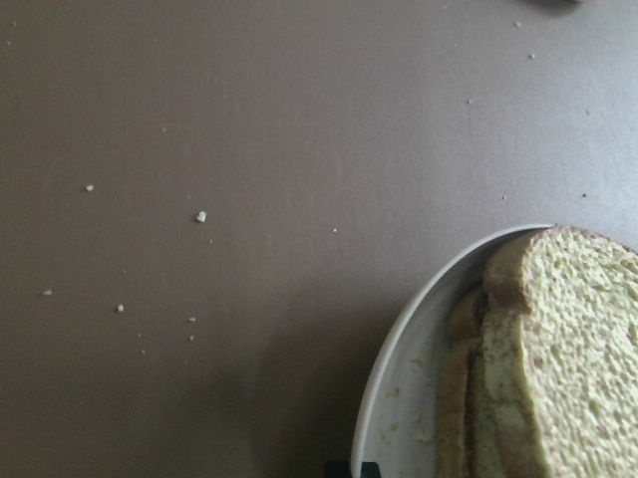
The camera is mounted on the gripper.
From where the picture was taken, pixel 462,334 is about 180 mm away.
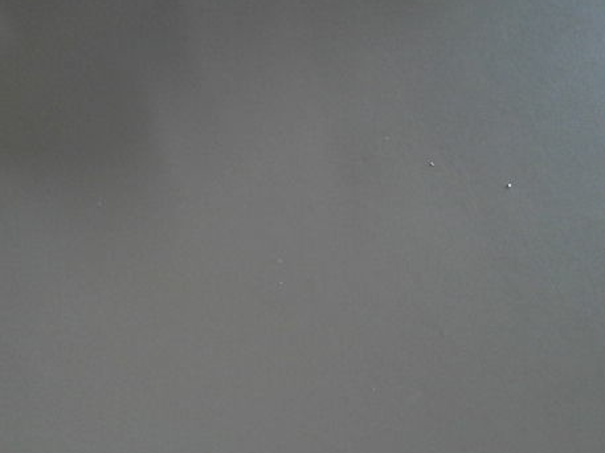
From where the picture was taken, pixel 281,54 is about 336 mm away.
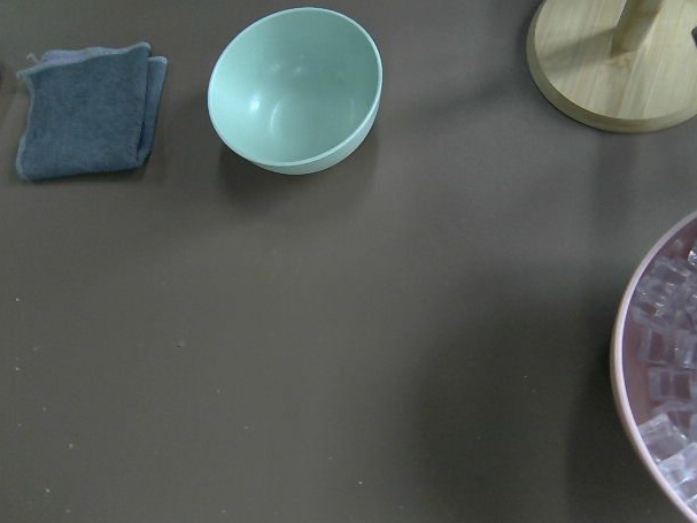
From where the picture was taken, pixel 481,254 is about 390 mm away.
